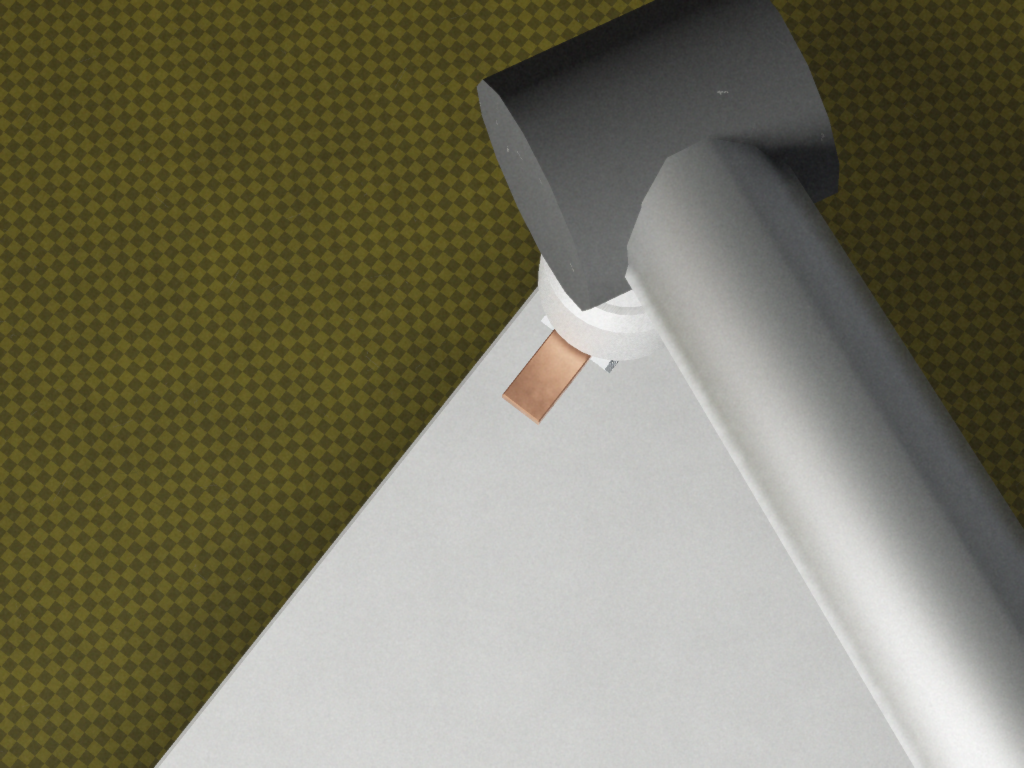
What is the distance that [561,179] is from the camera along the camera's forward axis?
0.70 meters

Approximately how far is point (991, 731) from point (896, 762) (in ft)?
2.22

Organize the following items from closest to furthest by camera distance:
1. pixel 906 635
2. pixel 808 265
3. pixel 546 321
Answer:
pixel 906 635
pixel 808 265
pixel 546 321

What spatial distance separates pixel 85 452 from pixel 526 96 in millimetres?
1460

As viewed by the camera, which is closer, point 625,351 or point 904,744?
point 904,744

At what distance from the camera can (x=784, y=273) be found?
68.9 cm

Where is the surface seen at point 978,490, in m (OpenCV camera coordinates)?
(0.117, 0.027, 0.662)

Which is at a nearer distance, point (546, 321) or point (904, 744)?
point (904, 744)

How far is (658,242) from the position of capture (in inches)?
27.82

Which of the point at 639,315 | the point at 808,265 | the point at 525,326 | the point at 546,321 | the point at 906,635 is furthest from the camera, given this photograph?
the point at 525,326

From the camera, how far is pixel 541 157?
2.317ft

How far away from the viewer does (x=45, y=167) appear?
85.83 inches

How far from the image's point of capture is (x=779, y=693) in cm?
130.0

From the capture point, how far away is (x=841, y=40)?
2.22 metres

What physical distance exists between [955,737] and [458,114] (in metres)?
1.60

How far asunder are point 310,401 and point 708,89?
144.7 cm

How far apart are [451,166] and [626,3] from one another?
206 millimetres

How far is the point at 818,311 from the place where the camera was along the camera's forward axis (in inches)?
26.91

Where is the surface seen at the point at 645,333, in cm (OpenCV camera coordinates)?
(4.4, -1.7, 86.8)

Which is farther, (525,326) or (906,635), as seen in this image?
(525,326)

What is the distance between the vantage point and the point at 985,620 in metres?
0.64

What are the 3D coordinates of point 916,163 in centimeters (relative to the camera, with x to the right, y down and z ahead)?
(33.6, -18.3, 219.3)

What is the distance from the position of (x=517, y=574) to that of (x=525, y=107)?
62.2 centimetres
